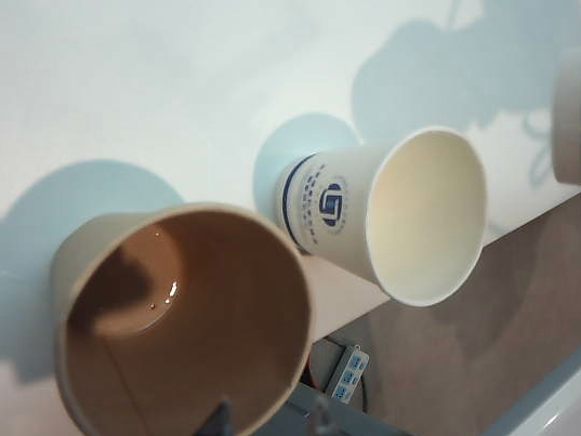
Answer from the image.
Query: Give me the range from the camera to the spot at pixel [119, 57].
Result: The depth is 211 mm.
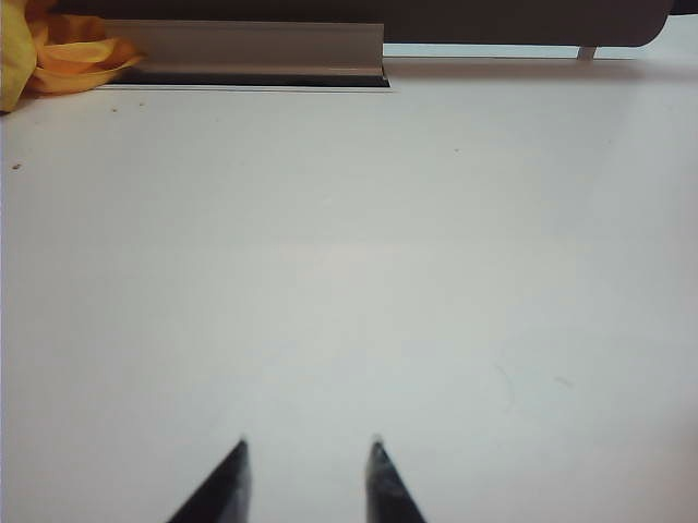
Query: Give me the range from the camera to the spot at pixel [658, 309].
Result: The depth is 311 mm.
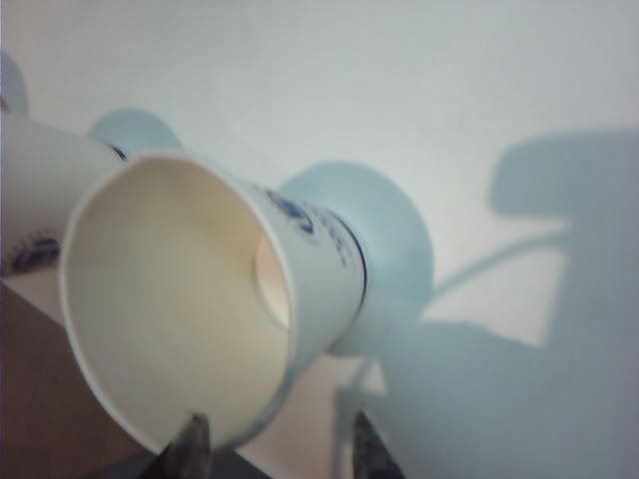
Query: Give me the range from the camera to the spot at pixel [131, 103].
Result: The depth is 227 mm.
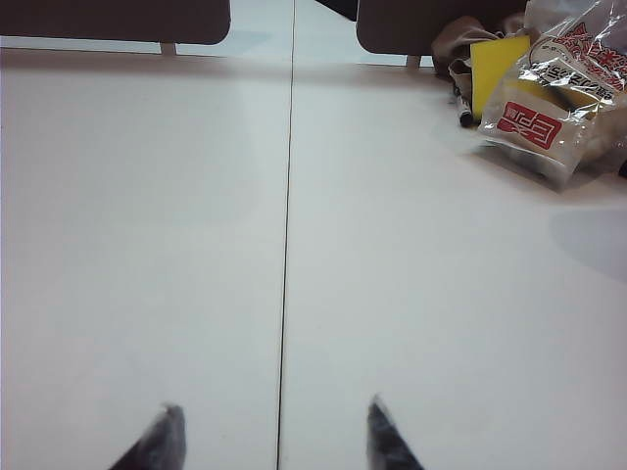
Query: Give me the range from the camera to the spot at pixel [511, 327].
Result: The depth is 286 mm.
